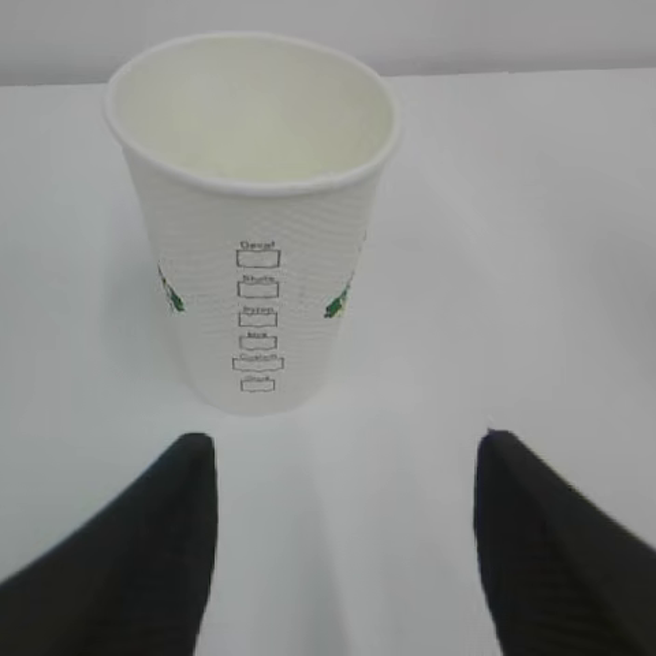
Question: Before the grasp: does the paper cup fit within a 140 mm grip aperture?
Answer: yes

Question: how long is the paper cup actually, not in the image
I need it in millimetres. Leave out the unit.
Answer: 116

